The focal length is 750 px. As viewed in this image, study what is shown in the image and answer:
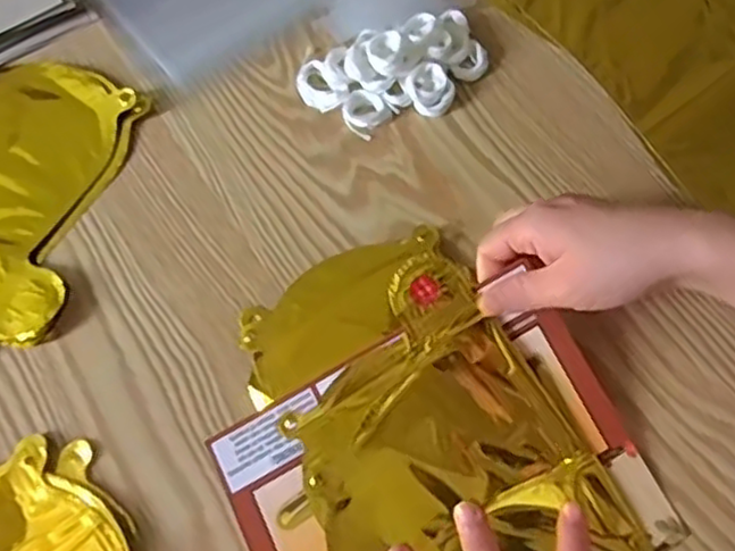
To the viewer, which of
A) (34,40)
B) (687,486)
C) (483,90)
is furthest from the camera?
(34,40)

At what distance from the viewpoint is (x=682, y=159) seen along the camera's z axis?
1.499ft

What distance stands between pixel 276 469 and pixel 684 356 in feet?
0.752

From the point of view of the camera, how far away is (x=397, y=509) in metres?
0.402

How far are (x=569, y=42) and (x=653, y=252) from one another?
0.223 metres

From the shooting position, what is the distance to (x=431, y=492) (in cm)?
40.2

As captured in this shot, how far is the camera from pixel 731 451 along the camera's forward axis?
389 mm

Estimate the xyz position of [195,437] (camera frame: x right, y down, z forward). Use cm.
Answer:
(-8.5, 8.3, 42.9)

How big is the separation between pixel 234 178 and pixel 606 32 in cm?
27.2

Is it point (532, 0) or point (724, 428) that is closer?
point (724, 428)

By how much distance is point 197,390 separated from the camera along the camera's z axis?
1.439 ft

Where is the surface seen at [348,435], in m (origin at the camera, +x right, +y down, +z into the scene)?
(-0.006, 0.081, 0.408)

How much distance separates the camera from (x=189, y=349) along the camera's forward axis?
44.9 cm

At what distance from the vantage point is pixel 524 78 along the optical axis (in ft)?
1.603

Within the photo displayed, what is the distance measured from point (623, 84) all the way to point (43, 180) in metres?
0.372

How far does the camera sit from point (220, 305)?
0.455 m

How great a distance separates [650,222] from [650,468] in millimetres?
136

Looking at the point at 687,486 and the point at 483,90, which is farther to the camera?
the point at 483,90

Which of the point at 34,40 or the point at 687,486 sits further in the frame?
the point at 34,40

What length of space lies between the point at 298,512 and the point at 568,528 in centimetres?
13.6

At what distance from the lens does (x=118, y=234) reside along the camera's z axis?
48.1 cm

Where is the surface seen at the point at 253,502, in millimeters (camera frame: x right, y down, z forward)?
(-53, 113, 413)

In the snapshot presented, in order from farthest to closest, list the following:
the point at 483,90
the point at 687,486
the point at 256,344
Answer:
1. the point at 483,90
2. the point at 256,344
3. the point at 687,486
